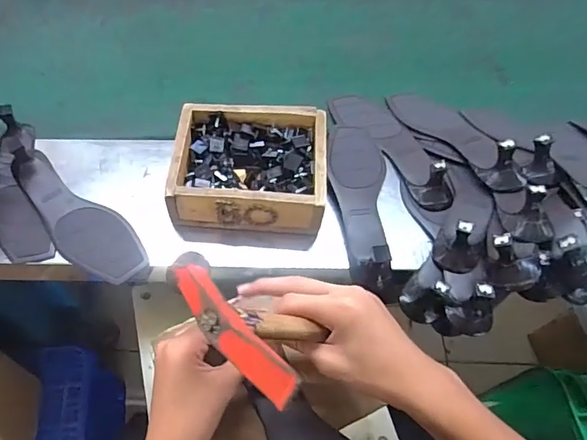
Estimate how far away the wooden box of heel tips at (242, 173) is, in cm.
55.7
